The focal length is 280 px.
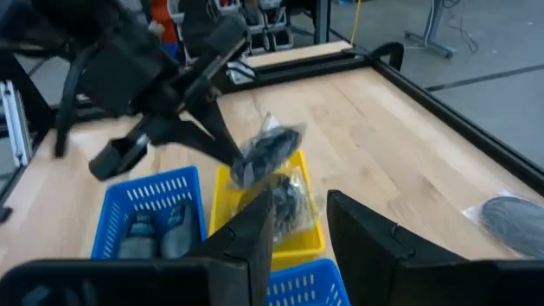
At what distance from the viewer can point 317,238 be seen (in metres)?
0.27

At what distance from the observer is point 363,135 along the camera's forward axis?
0.48 metres

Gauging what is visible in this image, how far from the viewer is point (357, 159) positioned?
0.43 meters

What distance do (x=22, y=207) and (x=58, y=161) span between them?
4.06 inches

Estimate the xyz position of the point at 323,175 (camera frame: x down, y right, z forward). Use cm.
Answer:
(3.3, 7.6, 41.3)

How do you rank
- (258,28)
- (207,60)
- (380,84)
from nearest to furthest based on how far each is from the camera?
(207,60) → (380,84) → (258,28)

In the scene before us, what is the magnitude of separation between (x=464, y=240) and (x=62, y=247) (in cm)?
48.7

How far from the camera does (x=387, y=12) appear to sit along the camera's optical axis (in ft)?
12.60

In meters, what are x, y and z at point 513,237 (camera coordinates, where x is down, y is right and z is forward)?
(0.094, 0.268, 0.308)

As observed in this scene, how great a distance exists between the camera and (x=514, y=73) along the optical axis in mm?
2358

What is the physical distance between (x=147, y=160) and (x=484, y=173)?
0.52 metres

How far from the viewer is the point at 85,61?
0.571 ft

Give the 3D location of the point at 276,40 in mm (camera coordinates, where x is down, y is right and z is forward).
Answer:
(-913, 35, 2267)

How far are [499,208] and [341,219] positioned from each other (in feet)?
1.17

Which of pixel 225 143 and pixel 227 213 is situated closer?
pixel 225 143

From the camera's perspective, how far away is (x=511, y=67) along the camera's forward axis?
243.3cm

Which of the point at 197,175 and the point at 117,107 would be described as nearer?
the point at 117,107

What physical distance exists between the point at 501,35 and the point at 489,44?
0.32m

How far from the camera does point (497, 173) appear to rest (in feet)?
1.28

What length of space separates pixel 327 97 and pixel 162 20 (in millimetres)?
2265

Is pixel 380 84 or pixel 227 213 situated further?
pixel 380 84

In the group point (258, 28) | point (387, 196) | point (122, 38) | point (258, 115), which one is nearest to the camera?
point (122, 38)

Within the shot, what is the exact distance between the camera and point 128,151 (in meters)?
0.24
